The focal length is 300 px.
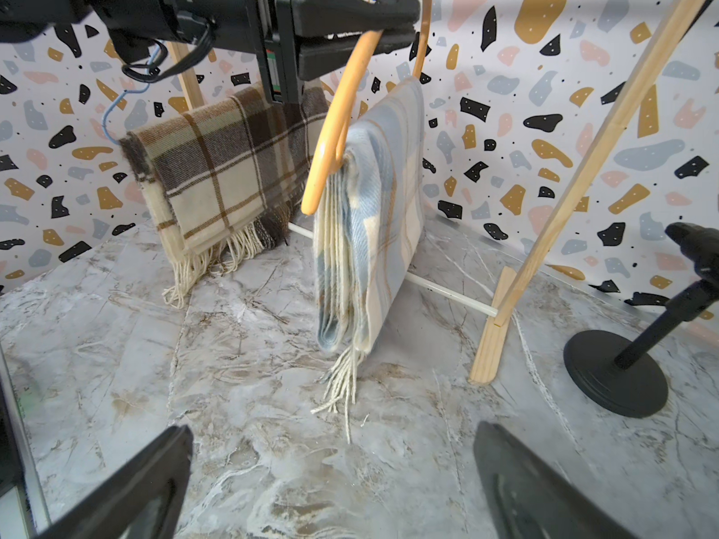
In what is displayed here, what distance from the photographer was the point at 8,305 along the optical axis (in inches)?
19.07

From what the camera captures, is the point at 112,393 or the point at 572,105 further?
the point at 572,105

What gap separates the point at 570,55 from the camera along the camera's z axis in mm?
430

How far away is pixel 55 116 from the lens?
1.635ft

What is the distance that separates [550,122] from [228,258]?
57.5 centimetres

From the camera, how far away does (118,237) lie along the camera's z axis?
1.974 feet

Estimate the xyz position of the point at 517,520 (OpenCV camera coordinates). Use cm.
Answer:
(4.1, 6.1, 8.3)

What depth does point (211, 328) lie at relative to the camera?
459mm

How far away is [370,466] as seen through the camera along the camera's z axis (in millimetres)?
340

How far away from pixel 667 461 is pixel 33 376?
32.43 inches

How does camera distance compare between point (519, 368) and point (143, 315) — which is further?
point (143, 315)

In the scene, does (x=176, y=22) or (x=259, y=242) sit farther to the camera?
(x=259, y=242)

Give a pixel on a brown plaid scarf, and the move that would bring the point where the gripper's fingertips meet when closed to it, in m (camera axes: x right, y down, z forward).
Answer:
(219, 168), offset (-0.207, -0.193, 0.347)

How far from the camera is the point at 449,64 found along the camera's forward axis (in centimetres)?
52.6

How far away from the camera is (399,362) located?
1.409 ft

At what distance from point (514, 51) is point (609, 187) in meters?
0.234

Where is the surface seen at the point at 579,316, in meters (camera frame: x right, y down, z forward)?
(0.337, 0.068, 0.495)

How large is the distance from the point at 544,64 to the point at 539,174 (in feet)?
0.499
